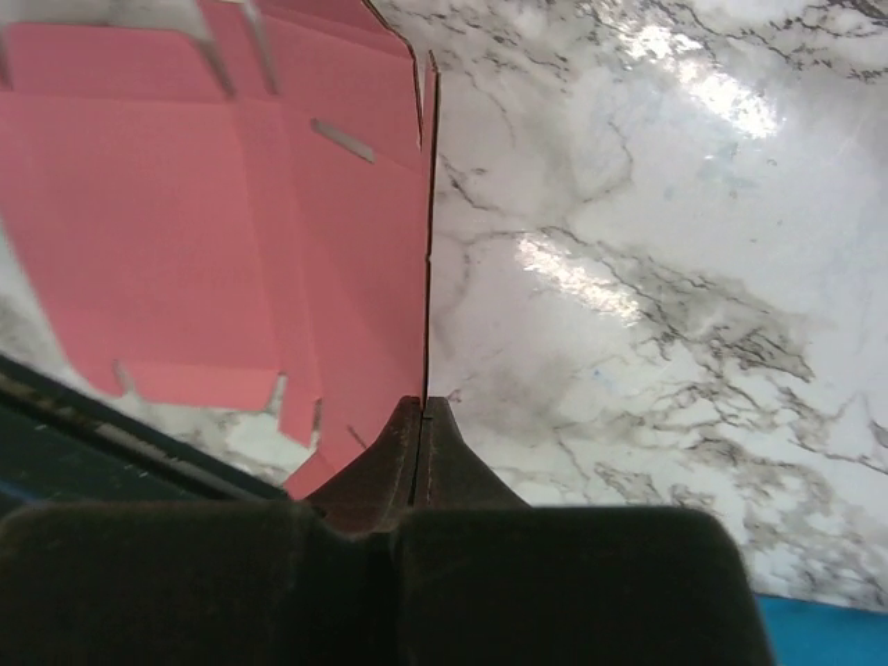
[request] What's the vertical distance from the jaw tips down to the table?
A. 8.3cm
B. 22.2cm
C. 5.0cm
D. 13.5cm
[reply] A.
